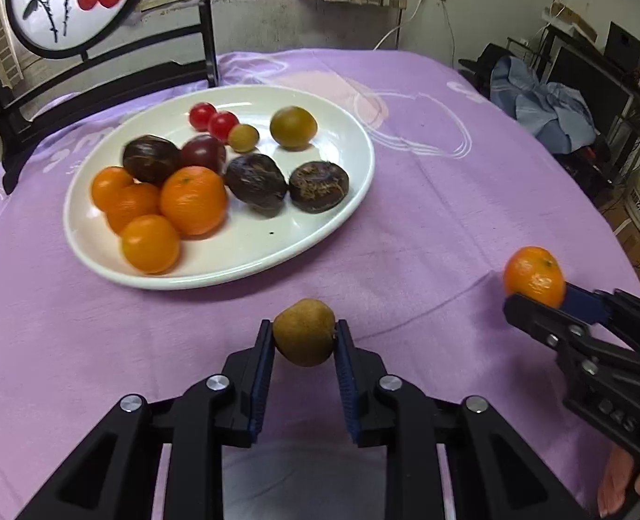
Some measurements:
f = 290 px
Looking at the small brownish-green fruit seen at (303,332) and the white oval plate seen at (330,106), the one further back is the white oval plate.
The photo places the dark red plum seen at (203,153) at a depth of 0.186 m.
Relative to the surface at (64,267), the surface at (277,60) is further back by 0.214 m.
From where the picture was taken, the purple tablecloth seen at (424,185) is about 0.231 m away.
Checking the surface at (94,146) against the surface at (330,216), the one with less depth is the surface at (330,216).
From where the picture was taken, the surface at (329,122) is about 0.247 m away.
The estimated depth of the surface at (243,315) from the camera is 0.157 m.
From the look of it, the surface at (185,171) is 0.160 m from the camera.
